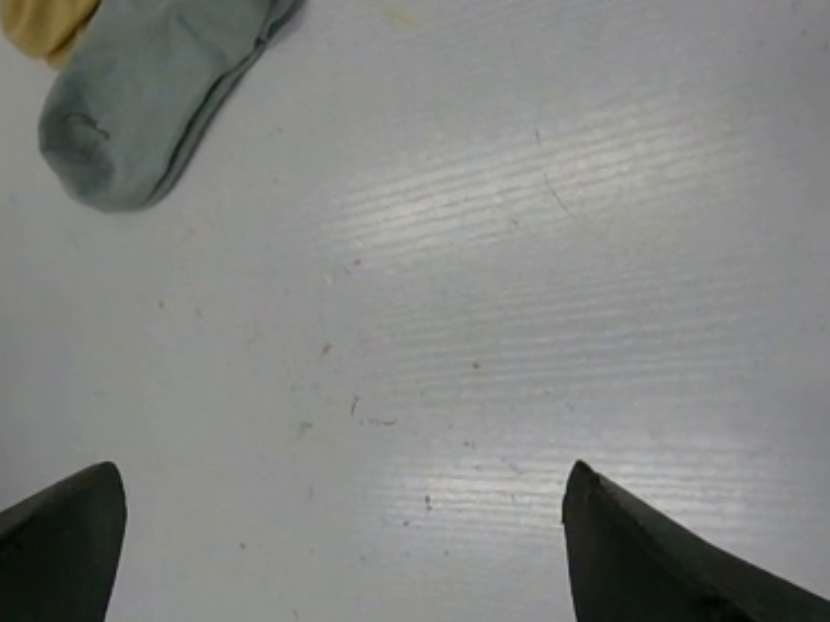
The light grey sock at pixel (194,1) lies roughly 281 millimeters from the fingertips.
